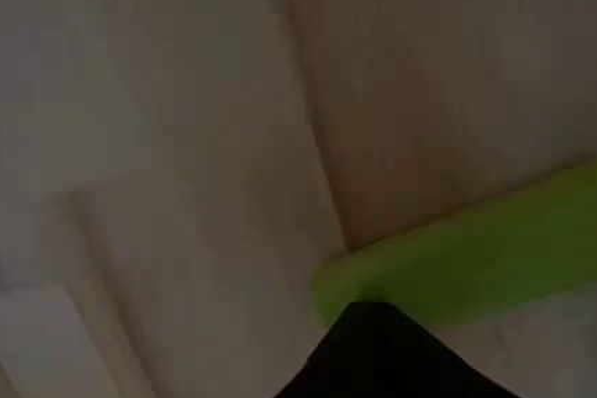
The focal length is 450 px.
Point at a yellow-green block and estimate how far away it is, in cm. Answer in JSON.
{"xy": [496, 255], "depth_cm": 10.5}
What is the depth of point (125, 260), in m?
0.135
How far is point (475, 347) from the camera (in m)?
0.125
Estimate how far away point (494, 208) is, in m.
0.105
